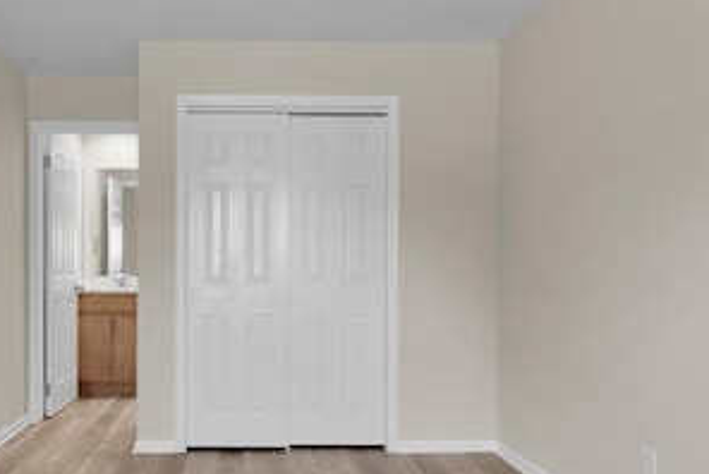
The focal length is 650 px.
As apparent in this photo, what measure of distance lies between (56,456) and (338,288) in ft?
6.36

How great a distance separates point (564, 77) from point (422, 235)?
3.84 feet

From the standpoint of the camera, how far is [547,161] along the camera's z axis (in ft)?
11.6

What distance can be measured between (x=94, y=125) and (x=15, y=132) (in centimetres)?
54

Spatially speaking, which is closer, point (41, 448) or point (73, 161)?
point (41, 448)

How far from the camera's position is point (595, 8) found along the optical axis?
123 inches

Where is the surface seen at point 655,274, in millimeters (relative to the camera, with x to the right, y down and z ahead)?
(1099, 147, 2655)

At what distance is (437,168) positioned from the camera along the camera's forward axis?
13.4 ft

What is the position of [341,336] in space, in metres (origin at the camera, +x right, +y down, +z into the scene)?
(-0.11, 0.62, 4.00)

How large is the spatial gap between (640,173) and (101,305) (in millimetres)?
4268

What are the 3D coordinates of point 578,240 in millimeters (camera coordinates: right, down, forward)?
(996, 25, 3200)

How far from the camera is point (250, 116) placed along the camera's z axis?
12.9 feet

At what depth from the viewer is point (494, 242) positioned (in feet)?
13.5

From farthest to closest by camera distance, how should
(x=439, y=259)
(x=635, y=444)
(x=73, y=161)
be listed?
(x=73, y=161)
(x=439, y=259)
(x=635, y=444)

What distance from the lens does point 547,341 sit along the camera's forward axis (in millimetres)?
3467

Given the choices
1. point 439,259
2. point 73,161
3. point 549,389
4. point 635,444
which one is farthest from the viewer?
point 73,161

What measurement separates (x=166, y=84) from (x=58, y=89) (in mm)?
1135

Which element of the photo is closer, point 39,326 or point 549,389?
point 549,389

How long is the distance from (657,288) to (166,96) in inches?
107

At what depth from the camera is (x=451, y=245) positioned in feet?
13.3

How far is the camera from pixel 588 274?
10.2ft

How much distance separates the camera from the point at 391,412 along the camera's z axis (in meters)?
3.96

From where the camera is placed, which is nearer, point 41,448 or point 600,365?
point 600,365
